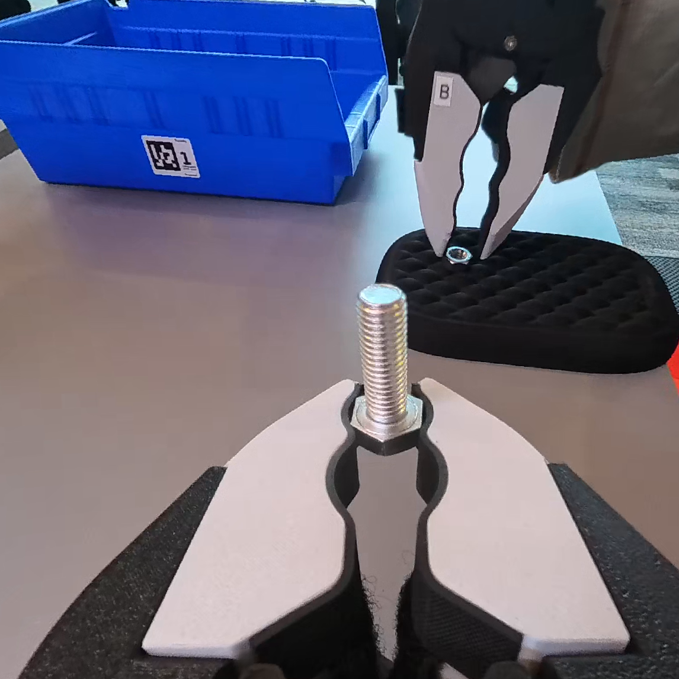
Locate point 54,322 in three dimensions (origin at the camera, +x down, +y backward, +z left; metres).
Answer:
(-0.005, -0.317, 0.172)

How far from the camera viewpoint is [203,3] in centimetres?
54.6

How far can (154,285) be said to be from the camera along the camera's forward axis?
345 millimetres

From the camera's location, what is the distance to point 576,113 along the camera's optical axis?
0.856ft

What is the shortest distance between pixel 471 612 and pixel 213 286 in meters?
0.306

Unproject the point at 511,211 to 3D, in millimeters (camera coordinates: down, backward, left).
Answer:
(-70, -280, -100)

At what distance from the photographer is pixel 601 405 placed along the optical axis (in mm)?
238

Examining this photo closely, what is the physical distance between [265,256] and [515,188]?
7.09 inches

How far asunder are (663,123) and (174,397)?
337 millimetres

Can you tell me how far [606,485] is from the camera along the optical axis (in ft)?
0.653

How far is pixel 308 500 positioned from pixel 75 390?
0.227 metres

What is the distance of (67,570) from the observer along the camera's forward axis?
18.6cm

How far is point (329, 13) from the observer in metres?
0.523

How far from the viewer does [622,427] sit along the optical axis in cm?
22.5

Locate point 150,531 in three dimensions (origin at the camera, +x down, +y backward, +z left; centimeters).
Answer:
(3.4, -8.1, 3.2)

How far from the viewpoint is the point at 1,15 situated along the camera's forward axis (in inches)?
98.40
